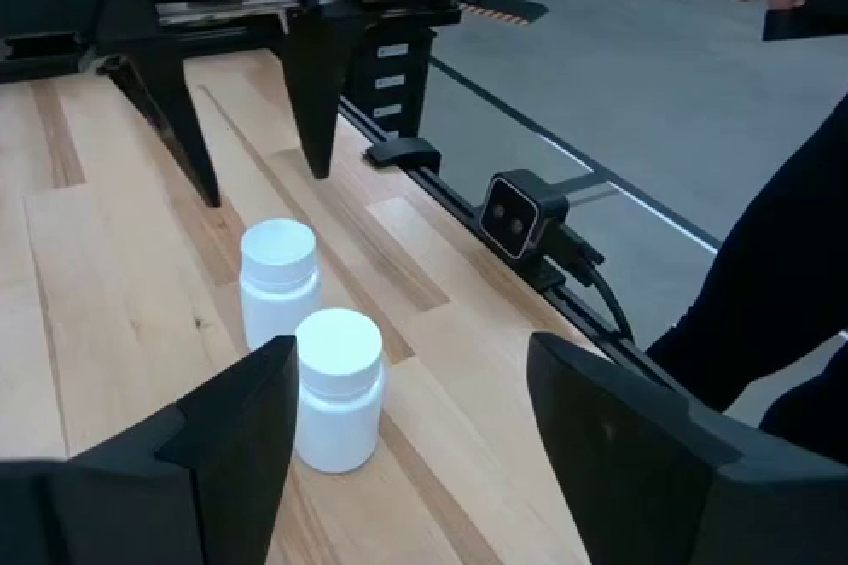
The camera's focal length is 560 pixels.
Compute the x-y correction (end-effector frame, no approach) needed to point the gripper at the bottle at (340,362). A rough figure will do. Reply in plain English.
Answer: The lateral and vertical move bringing the gripper in line with the bottle at (340,362) is 1 inch left and 2 inches down.
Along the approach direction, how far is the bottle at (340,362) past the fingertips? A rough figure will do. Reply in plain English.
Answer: To be level with the bottle at (340,362), the gripper must still advance 4 inches.
